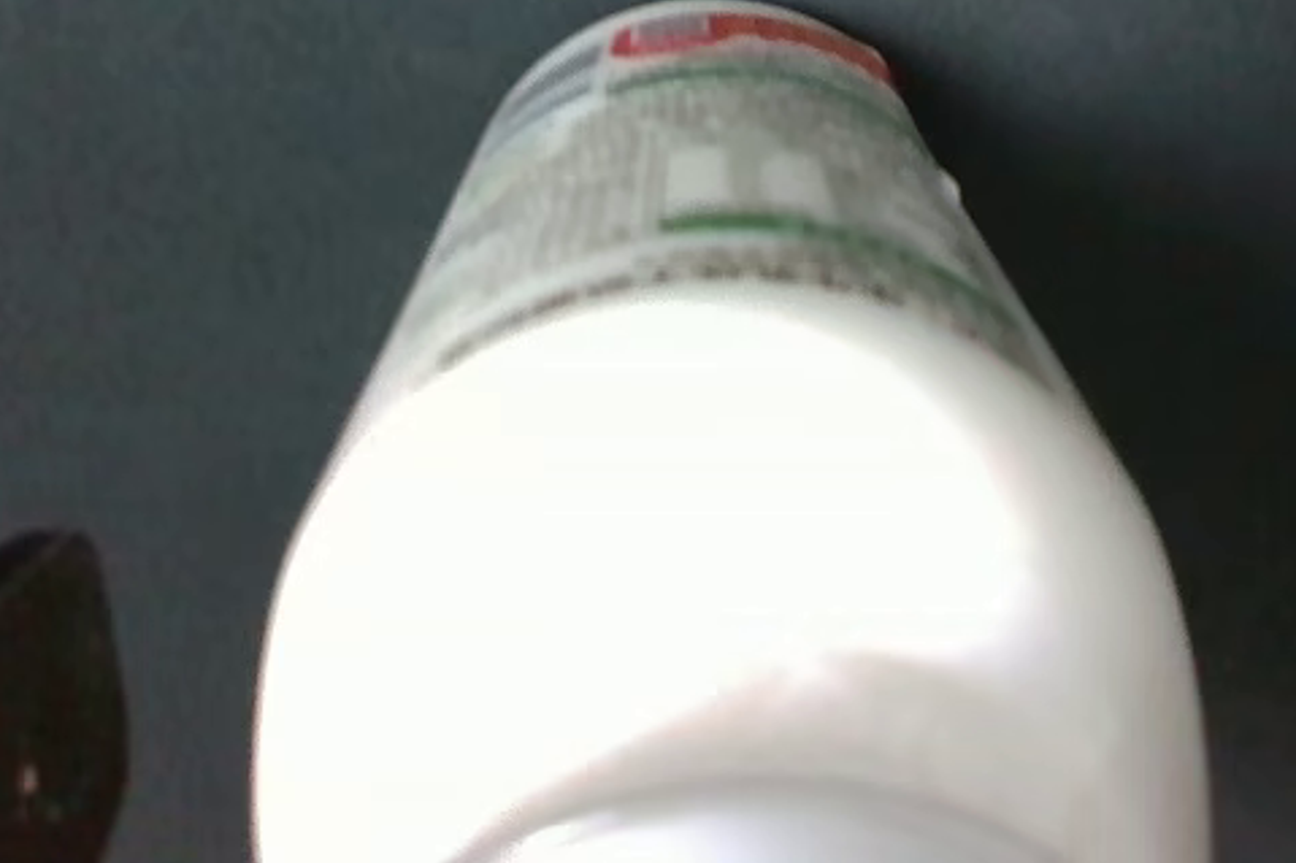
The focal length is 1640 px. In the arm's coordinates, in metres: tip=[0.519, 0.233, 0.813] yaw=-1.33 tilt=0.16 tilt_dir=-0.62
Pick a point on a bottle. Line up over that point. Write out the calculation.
Bottle: at (726, 542)
Spot straight below the gripper: (684, 304)
Gap right in the picture ≈ -0.008 m (measured parallel to the ground, though from here the point appears right of the landing spot)
Gap up in the picture ≈ 0.028 m (measured parallel to the ground, though from here the point appears below the landing spot)
Picture right, in the arm's axes = (cos(yaw), sin(yaw)) = (cos(-1.33), sin(-1.33)) = (0.238, -0.971)
Picture up, in the arm's axes = (-sin(yaw), cos(yaw)) = (0.971, 0.238)
Move = gap right × picture right + gap up × picture up = -0.008 × (0.238, -0.971) + 0.028 × (0.971, 0.238) = (0.025, 0.014) m
Goal = tip + move = (0.519, 0.233) + (0.025, 0.014) = (0.544, 0.247) m
Length of the move = √(0.025² + 0.014²) = 0.029 m
Lined up already (within 0.02 m)? 0.029 ≥ 0.02, so no
